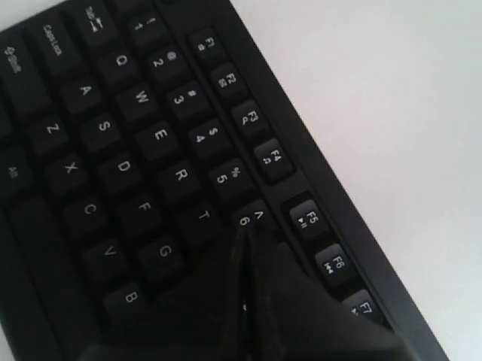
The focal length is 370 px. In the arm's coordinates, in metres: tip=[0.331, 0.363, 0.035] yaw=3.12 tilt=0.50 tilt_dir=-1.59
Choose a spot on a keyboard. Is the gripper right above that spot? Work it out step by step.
Keyboard: at (154, 137)
Spot straight below the gripper: (243, 261)
Gap right in the picture ≈ -0.037 m
Gap up in the picture ≈ 0.049 m
Picture right, in the arm's axes = (cos(yaw), sin(yaw)) = (cos(3.12), sin(3.12)) = (-1.000, 0.022)
Picture up, in the arm's axes = (-sin(yaw), cos(yaw)) = (-0.022, -1.000)
Move = gap right × picture right + gap up × picture up = -0.037 × (-1.000, 0.022) + 0.049 × (-0.022, -1.000) = (0.036, -0.050) m
New position = tip + move = (0.331, 0.363) + (0.036, -0.050) = (0.367, 0.313) m
Distance to move = √(0.036² + (-0.050)²) = 0.062 m
Lined up (within 0.02 m)? 0.062 ≥ 0.02, so no
